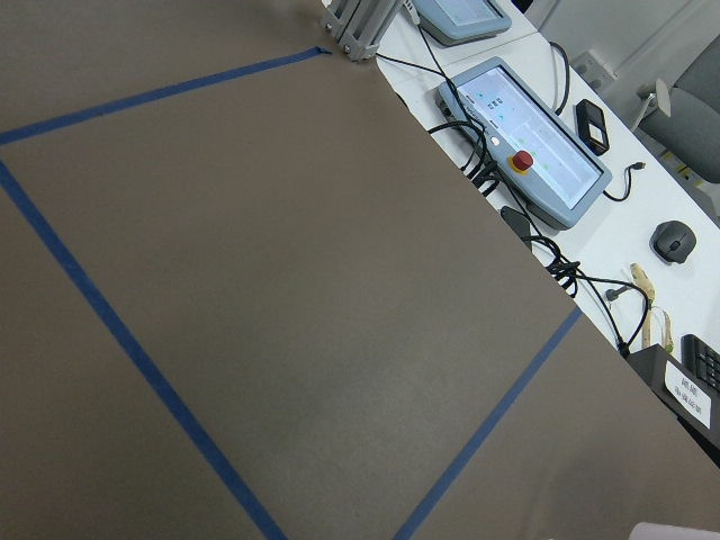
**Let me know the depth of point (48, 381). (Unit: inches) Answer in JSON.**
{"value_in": 12.2}

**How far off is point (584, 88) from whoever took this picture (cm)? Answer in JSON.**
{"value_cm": 108.8}

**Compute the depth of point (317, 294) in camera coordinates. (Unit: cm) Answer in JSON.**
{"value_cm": 42.7}

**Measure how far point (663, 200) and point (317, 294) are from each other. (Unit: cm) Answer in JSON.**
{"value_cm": 88.1}

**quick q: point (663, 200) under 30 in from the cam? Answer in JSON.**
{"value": false}

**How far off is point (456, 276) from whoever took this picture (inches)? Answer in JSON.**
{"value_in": 20.1}

